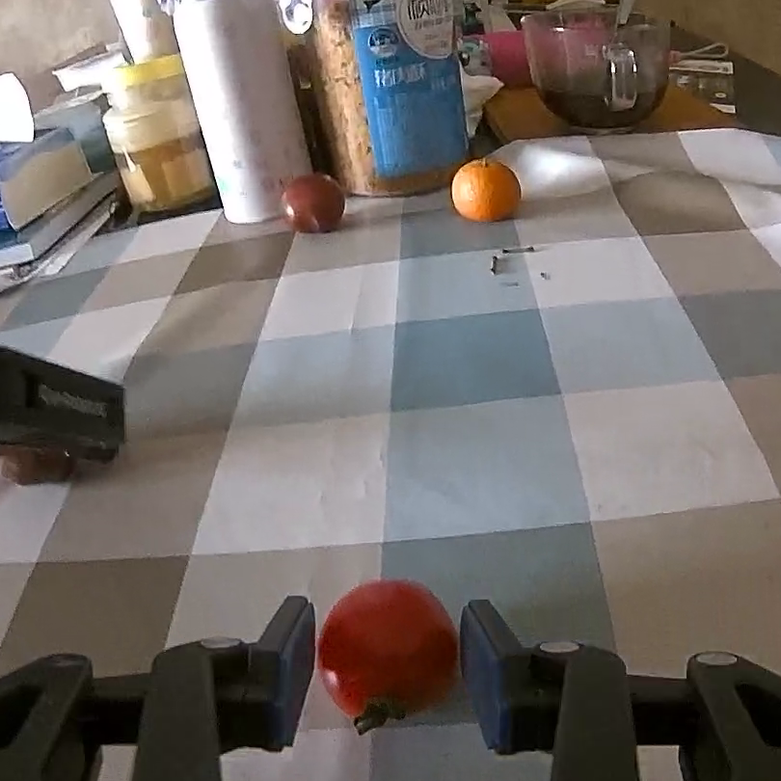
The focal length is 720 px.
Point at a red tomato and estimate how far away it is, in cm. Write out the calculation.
Pixel: (389, 638)
Edge pixels: (360, 585), (411, 711)
Size in pixels = √((411 − 360)² + (711 − 585)²) = 136 px
Actual size ≈ 3.2 cm
Distance = focal length × actual size ÷ size in pixels = 720 × 3.2 ÷ 136 = 16.9 cm
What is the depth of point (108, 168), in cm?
58.5
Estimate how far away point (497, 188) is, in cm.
37.1
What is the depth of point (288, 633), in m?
0.117
